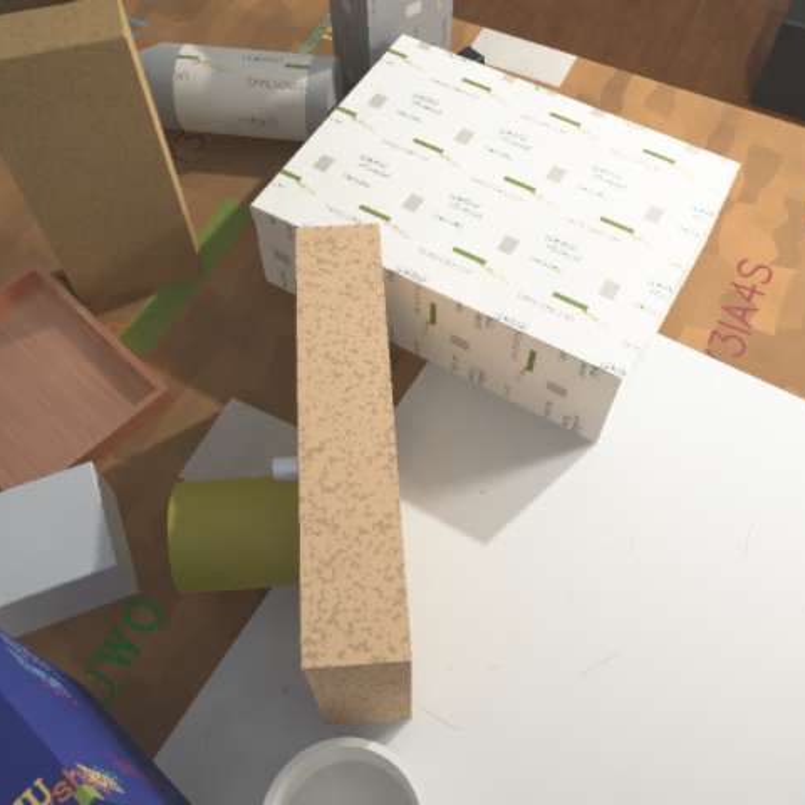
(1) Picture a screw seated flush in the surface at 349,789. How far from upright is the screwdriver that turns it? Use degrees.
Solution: 0°
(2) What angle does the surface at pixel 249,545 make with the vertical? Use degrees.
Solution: 55°
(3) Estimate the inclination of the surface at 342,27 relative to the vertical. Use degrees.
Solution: 0°
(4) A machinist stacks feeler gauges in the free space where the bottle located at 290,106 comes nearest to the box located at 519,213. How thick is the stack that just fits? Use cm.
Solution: 2.2 centimeters
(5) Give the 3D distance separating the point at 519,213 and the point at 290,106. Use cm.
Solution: 18.6 centimeters
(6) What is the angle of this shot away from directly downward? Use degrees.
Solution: 30°
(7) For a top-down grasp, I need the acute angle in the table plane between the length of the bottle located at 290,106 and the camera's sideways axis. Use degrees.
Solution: 8°
